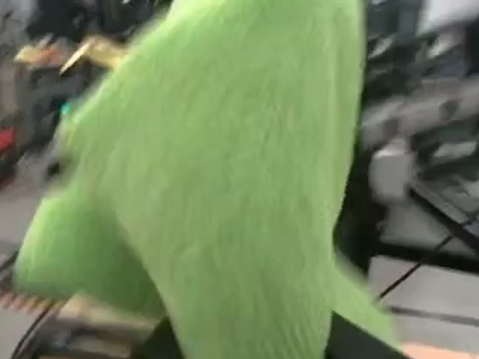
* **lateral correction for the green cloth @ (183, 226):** left
